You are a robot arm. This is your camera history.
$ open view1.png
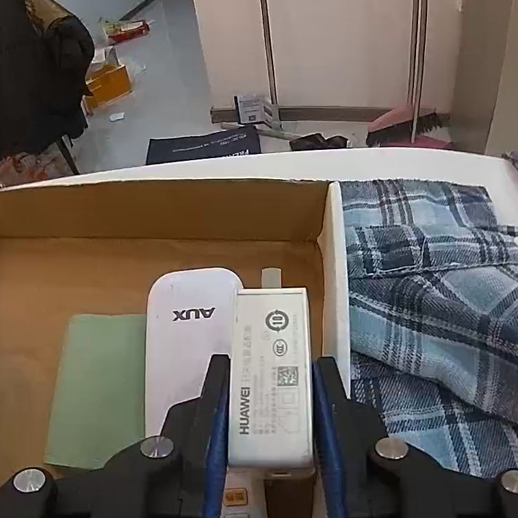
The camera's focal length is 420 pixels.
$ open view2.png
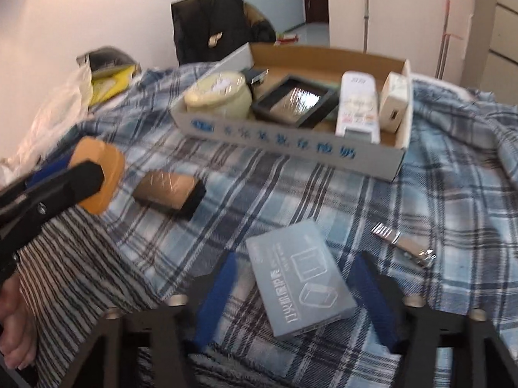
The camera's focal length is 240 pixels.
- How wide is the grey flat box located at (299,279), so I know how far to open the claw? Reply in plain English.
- Maybe 0.046 m.
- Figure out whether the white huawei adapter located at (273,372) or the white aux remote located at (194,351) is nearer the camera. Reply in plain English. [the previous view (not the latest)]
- The white huawei adapter is closer to the camera.
